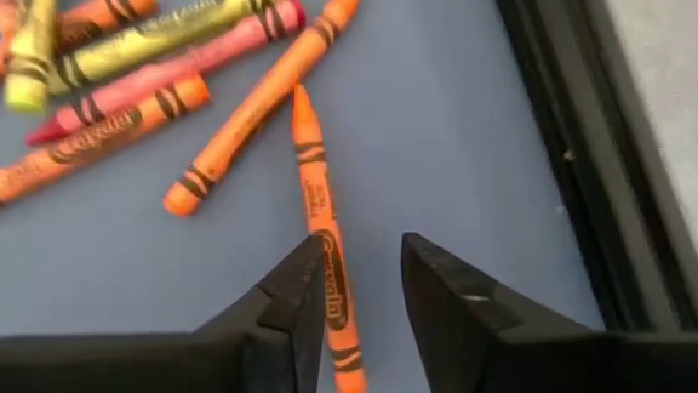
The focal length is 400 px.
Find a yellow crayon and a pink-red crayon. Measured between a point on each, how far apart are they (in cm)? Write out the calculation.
Yellow crayon: at (30, 47), depth ≈ 10.9 cm
Pink-red crayon: at (265, 27), depth ≈ 12.1 cm
Gap in the image plane ≈ 6.4 cm
Depth gap = 12.1 - 10.9 = 1.2 cm
Distance = sqrt(gap in the image plane^2 + depth gap^2) = sqrt(6.4^2 + 1.2^2) = 6.5 cm
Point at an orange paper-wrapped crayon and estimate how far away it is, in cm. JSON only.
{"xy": [109, 11], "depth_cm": 11.9}
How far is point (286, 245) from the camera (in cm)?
12.1
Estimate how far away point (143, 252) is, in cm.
12.0
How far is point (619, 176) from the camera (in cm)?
11.1
